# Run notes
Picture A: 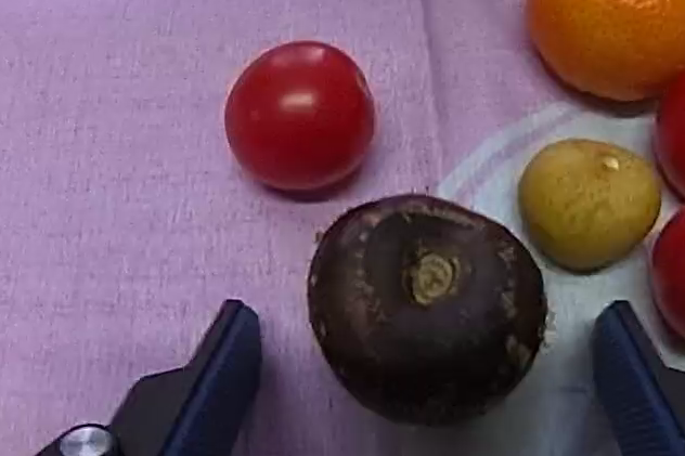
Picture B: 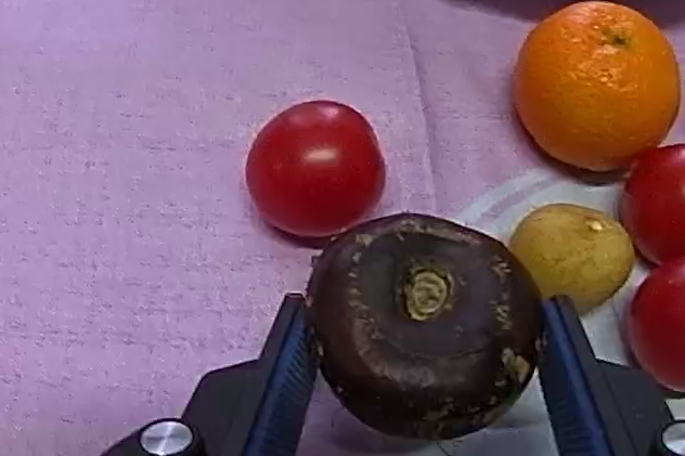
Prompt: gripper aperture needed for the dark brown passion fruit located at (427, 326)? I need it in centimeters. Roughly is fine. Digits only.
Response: 4

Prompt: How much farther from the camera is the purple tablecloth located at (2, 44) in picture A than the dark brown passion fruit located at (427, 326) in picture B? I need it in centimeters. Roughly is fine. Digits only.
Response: 5

